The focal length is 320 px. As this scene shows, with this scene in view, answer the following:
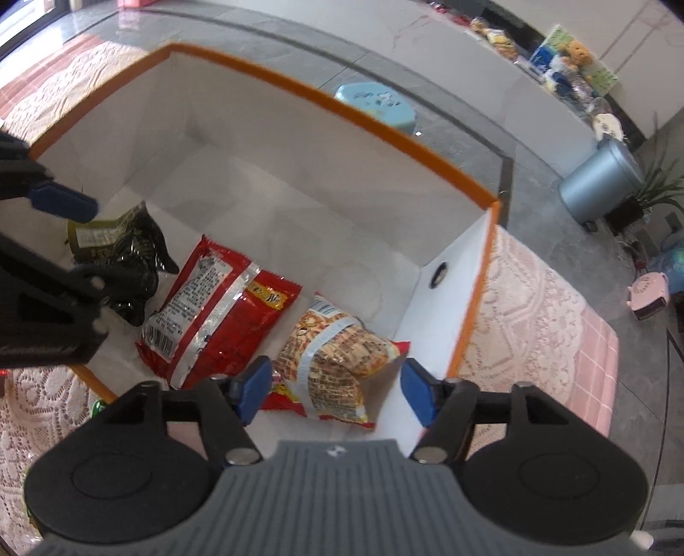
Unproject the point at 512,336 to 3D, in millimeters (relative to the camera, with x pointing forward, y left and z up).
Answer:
(287, -175, -49)

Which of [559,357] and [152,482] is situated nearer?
[152,482]

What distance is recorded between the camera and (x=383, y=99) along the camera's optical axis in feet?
2.598

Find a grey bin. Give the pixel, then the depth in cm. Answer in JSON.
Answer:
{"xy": [599, 188], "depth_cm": 94.9}

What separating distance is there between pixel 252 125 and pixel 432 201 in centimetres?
15.2

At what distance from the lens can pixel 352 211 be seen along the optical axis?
262mm

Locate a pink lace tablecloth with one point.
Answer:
(526, 308)

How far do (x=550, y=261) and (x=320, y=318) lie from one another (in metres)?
1.072

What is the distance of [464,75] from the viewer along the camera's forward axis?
42.43 inches

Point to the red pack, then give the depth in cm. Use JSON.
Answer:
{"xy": [222, 308], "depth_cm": 20.5}

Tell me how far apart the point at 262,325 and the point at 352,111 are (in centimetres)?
15.5

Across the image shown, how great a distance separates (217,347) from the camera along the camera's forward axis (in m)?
0.196

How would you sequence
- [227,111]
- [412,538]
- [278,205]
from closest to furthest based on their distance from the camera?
[412,538]
[227,111]
[278,205]

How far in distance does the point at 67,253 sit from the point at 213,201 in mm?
140

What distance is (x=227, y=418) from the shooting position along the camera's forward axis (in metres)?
0.069

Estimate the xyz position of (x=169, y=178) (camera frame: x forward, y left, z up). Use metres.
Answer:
(0.251, 0.154, 0.099)

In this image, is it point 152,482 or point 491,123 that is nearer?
point 152,482

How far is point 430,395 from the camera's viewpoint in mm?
91

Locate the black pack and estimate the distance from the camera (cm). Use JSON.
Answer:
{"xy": [124, 252], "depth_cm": 18.3}

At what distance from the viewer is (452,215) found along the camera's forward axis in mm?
214

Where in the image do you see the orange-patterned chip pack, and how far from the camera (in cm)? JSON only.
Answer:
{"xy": [337, 359], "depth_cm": 18.1}

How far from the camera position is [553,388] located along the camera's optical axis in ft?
0.917
